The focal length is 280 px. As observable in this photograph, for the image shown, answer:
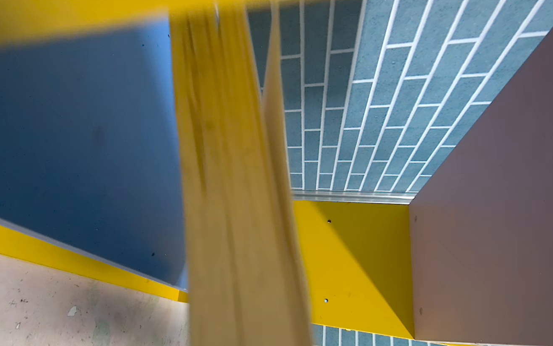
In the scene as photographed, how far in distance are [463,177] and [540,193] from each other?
0.110 metres

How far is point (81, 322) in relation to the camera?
0.263 m

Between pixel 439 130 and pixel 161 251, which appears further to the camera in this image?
pixel 439 130

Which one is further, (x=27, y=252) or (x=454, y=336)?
(x=454, y=336)

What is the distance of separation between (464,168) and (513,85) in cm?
8.7

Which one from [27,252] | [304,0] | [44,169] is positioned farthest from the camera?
[304,0]

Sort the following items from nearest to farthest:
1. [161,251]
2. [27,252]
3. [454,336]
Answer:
[161,251], [27,252], [454,336]

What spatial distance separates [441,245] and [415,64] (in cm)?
28.3

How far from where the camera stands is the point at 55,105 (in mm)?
102

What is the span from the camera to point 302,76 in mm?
554

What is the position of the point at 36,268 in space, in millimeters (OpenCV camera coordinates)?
(-219, 79, 216)

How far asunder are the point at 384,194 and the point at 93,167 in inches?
35.10

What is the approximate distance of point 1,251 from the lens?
0.183 metres

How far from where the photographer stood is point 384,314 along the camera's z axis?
0.443 meters

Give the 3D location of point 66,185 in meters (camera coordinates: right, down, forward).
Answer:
(-0.087, 0.004, 0.105)

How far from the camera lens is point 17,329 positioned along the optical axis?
194 millimetres

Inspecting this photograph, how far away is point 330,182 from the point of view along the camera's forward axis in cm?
87.8

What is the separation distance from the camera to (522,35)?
1.613 ft

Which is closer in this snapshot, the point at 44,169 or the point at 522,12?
the point at 44,169

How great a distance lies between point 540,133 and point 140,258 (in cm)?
29.7

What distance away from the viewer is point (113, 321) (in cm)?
31.5

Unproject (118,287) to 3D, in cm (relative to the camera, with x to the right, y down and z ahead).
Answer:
(-20.7, 14.0, 32.7)

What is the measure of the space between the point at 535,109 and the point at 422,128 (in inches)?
16.02
